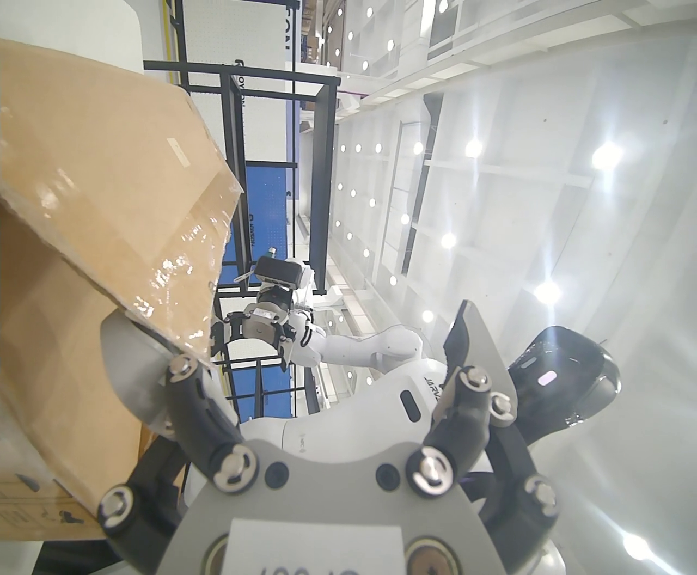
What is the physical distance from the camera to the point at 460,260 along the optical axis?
5287 millimetres

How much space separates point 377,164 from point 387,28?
260.0cm

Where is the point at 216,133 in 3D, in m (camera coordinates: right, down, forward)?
(-1.183, -1.611, 2.574)

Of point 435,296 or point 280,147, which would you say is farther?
point 435,296

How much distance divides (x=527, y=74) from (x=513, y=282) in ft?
10.690

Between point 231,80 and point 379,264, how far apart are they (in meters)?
6.329

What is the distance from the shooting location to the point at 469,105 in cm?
444.2

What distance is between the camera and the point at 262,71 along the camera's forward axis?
76.2cm

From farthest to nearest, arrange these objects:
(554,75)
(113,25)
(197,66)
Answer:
(554,75)
(197,66)
(113,25)

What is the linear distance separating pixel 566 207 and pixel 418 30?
152.10 inches

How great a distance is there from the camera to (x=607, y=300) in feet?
12.391

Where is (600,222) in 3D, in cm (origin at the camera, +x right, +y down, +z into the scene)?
(405.4, -105.6, 368.2)

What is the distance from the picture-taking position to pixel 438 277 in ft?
18.744

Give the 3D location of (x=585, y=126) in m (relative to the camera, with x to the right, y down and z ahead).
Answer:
(3.756, -2.476, 3.547)

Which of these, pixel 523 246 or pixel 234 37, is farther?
pixel 523 246

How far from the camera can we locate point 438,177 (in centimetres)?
525.5

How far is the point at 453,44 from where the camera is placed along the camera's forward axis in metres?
3.906

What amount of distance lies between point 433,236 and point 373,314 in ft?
8.494

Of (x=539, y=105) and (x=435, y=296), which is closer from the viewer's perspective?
(x=539, y=105)

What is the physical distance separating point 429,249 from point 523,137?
254.3 centimetres

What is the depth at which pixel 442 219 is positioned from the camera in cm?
535.5

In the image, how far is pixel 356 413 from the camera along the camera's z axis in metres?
0.541

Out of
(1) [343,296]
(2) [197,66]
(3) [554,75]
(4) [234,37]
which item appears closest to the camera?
(2) [197,66]
